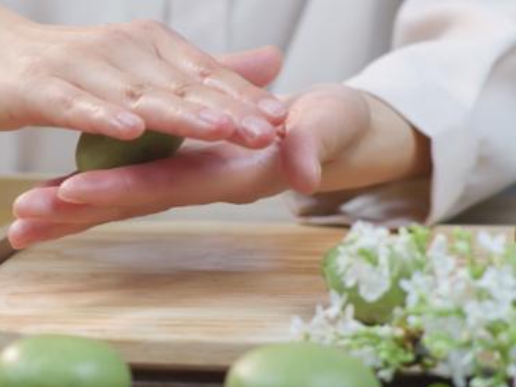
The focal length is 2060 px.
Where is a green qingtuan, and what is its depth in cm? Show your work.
Pixel: (123, 150)
Edges: (75, 156), (181, 143)
Span in pixels = sqrt((181 - 75)^2 + (156 - 143)^2) = 107 px
Real span: about 4.5 cm
Depth = focal length * real span / span in pixels = 2060 * 4.5 / 107 = 86.6 cm
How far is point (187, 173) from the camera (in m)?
0.864
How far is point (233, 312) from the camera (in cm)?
82.9
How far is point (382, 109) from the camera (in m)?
1.016
